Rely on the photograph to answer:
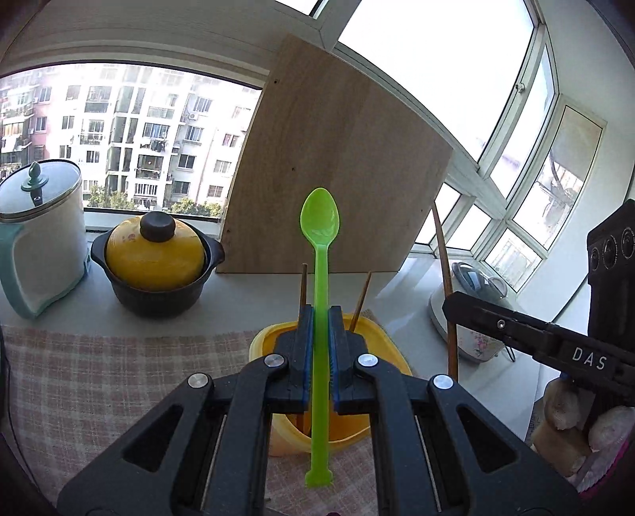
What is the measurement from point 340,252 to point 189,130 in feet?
1.32

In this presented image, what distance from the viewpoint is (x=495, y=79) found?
58.3 cm

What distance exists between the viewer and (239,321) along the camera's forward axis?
1.138 ft

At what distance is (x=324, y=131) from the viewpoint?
36.6cm

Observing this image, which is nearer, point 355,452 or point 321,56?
point 355,452

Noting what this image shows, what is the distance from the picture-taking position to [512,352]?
621 millimetres

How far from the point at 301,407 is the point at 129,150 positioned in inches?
18.77

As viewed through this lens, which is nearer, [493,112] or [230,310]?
[230,310]

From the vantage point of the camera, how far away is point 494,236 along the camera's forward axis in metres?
1.38

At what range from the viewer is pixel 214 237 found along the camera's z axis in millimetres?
456

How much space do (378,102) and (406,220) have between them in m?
0.33

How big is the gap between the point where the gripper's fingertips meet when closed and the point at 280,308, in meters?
0.29

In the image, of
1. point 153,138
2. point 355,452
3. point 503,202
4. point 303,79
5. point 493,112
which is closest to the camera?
point 355,452

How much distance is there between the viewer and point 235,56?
0.830ft

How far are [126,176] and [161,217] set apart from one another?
19.5 centimetres

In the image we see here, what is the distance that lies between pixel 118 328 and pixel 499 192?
1.54 metres

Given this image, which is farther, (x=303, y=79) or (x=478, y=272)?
(x=478, y=272)

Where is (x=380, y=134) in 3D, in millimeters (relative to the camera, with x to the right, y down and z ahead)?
(119, -224, 425)

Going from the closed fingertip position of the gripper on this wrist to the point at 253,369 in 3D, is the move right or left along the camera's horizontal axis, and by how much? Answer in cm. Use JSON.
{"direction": "left", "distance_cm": 2.2}

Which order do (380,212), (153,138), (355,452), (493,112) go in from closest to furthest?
(355,452), (153,138), (380,212), (493,112)

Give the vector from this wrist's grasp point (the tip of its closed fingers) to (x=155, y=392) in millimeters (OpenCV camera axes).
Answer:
(-185, 126, 66)

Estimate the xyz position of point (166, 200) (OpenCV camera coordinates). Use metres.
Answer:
(-0.305, -0.101, 0.416)

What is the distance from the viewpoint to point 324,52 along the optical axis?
284mm

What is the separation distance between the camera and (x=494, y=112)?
0.70m

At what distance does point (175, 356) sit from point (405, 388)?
0.29 metres

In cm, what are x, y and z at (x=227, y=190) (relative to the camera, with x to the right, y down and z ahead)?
(-18.7, -12.3, 46.4)

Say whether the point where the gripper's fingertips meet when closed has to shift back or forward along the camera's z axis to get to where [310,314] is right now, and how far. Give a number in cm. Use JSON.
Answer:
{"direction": "back", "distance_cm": 1.8}
